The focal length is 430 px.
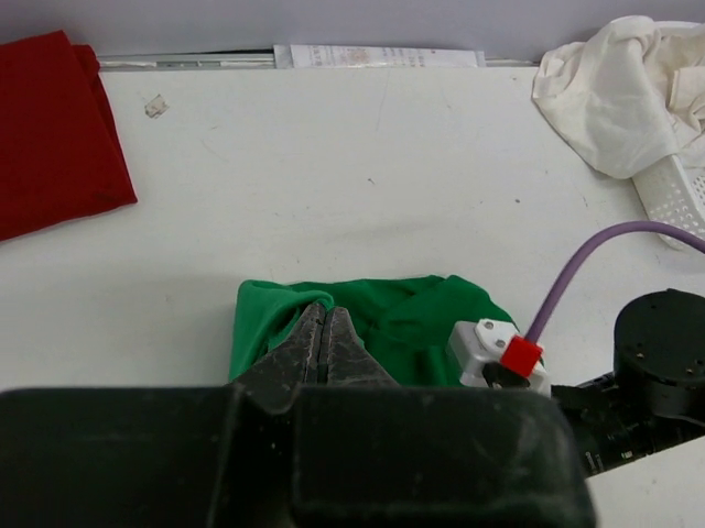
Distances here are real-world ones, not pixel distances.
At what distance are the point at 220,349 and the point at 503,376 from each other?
0.287m

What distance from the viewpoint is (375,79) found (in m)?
0.587

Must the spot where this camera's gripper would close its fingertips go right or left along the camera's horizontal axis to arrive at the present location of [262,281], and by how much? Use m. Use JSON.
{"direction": "left", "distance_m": 0.083}

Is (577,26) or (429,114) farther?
(577,26)

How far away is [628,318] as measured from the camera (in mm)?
251

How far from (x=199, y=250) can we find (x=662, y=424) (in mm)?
425

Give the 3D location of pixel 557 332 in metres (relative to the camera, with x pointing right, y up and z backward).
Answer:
(0.268, -0.081, -0.540)

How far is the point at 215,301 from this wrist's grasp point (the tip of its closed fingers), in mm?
332

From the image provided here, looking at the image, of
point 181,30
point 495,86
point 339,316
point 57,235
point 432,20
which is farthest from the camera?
point 495,86

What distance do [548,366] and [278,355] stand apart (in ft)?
1.668

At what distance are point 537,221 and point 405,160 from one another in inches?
7.74

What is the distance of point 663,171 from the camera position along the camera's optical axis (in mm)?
569

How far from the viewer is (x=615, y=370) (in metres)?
0.263

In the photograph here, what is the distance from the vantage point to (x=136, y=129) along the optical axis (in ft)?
1.600

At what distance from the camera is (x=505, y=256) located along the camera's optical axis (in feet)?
1.813

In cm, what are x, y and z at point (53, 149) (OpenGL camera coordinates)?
(-29.2, 12.0, -42.9)

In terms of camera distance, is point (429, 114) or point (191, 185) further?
point (429, 114)

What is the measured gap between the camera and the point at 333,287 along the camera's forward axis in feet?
1.553

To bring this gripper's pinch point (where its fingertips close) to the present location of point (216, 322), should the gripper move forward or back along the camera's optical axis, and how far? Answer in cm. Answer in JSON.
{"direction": "forward", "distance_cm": 29.9}

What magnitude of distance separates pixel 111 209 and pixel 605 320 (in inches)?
24.01

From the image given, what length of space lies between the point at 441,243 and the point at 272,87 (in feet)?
0.951

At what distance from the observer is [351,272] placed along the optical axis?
0.499 metres

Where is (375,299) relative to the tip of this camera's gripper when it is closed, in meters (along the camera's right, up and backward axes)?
(0.039, -0.018, -0.323)

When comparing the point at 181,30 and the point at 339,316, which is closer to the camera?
the point at 339,316

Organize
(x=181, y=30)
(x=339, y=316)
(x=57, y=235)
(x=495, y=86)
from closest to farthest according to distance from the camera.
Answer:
(x=339, y=316) < (x=57, y=235) < (x=181, y=30) < (x=495, y=86)

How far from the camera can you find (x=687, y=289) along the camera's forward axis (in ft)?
1.997

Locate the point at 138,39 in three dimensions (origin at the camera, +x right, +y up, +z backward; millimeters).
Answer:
(-248, 276, -514)
